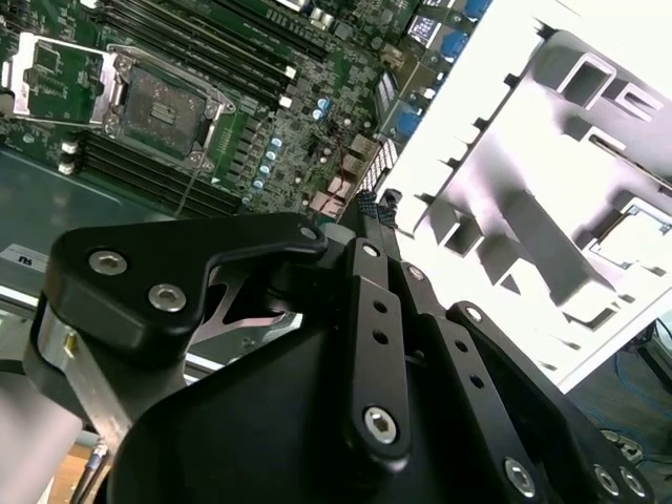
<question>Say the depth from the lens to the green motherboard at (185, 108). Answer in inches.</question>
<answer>13.0 in</answer>
